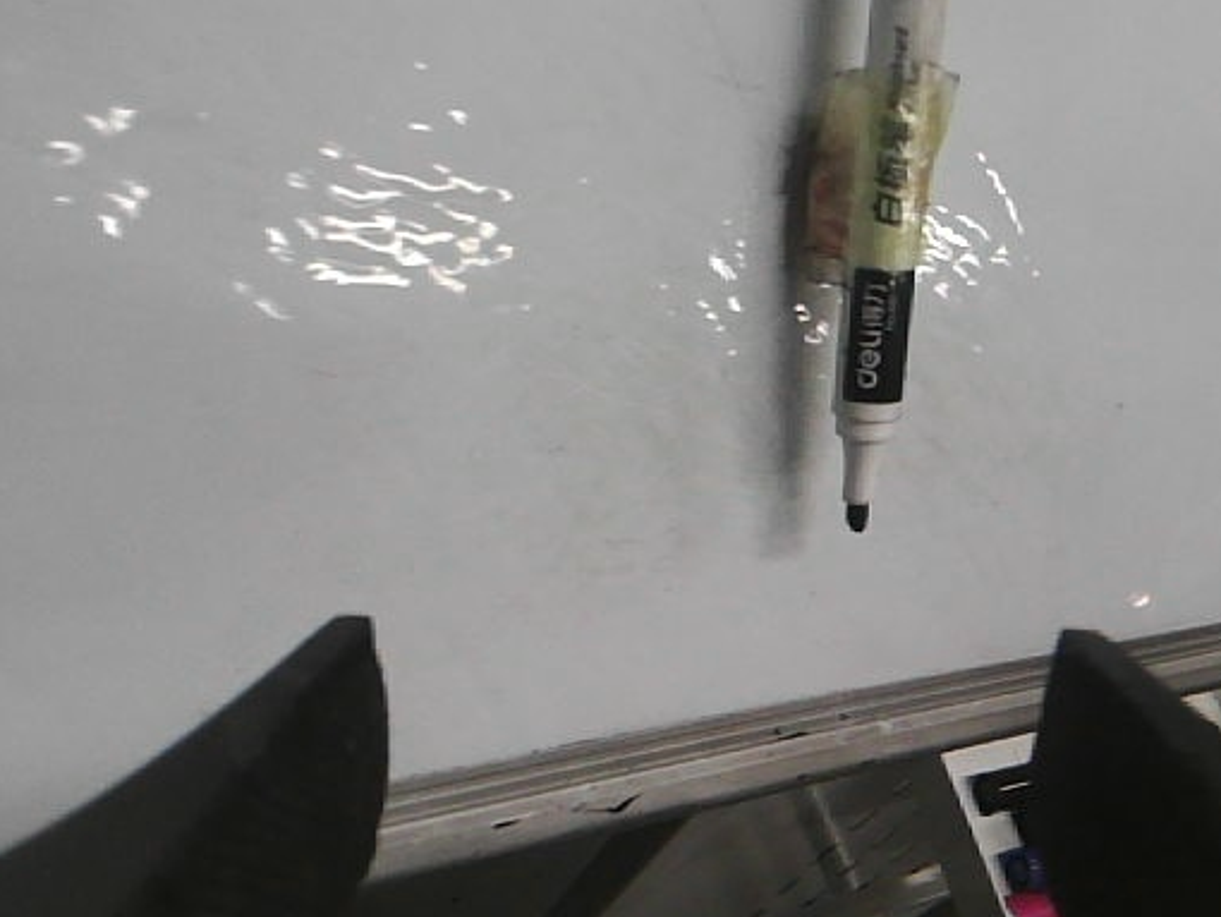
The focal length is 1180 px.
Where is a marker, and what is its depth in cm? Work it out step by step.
Position in the image: (908, 89)
Opposite edges: (855, 186), (924, 193)
Apparent size = sqrt((924 - 855)**2 + (193 - 186)**2) = 69 px
Actual size ~ 1.4 cm
Distance from the camera = focal length * actual size / apparent size = 1180 * 1.4 / 69 = 23.9 cm
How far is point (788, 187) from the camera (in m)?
0.249
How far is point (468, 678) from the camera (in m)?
0.239
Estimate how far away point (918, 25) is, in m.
0.225
